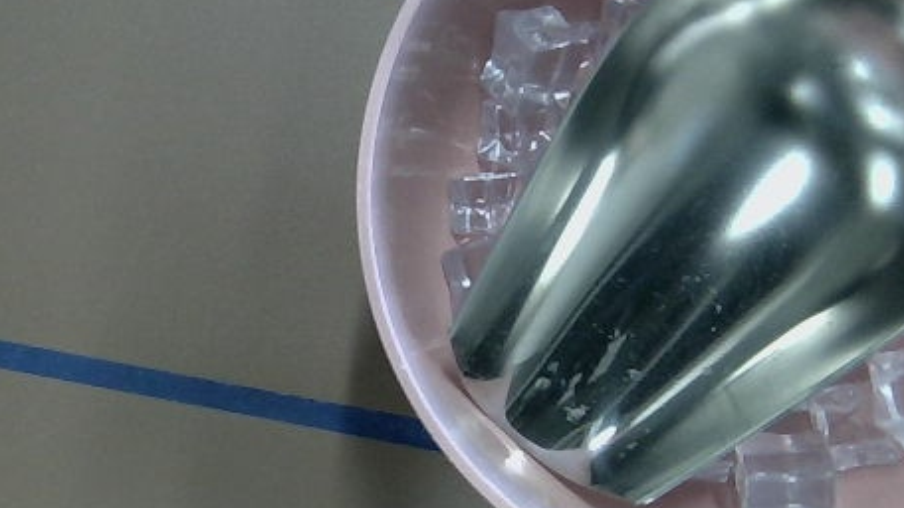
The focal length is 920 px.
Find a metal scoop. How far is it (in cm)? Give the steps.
Location: (770, 181)
Opposite edges: (651, 9), (891, 337)
Size in the image = √((891 - 651)² + (337 - 9)²) = 406 px
Real size ≈ 10.0 cm
Depth = focal length × real size / size in the image = 920 × 10.0 / 406 = 22.7 cm
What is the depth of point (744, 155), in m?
0.226
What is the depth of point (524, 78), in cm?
27.5
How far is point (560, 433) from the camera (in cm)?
25.4
